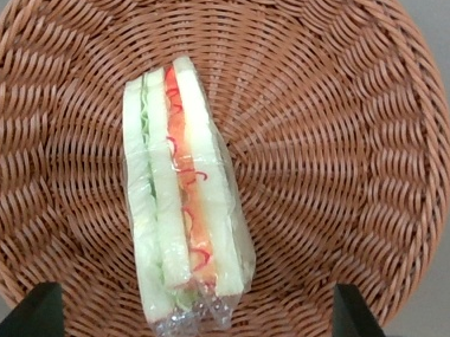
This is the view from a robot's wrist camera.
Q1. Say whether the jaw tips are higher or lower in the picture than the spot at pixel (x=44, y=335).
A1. In the picture, the jaw tips appear higher than the spot at pixel (x=44, y=335).

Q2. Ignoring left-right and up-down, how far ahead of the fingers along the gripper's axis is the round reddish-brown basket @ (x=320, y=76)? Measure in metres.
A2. About 0.153 metres, forward only.

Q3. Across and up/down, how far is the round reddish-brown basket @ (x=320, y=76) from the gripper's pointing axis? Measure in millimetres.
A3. Move 69 millimetres right and 73 millimetres up.

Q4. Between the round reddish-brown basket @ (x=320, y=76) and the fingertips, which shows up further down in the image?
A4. The fingertips are further down in the image.

